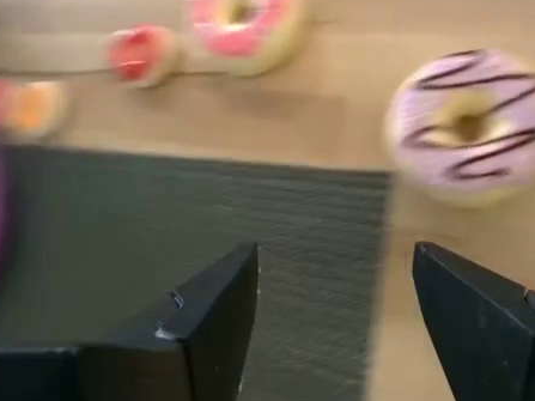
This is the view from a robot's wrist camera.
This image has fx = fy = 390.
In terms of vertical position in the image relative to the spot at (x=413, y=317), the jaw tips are further up.
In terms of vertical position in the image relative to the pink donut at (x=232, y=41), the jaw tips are further down.
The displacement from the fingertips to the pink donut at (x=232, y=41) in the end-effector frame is 5.8cm left, 6.2cm up and 17.0cm forward.
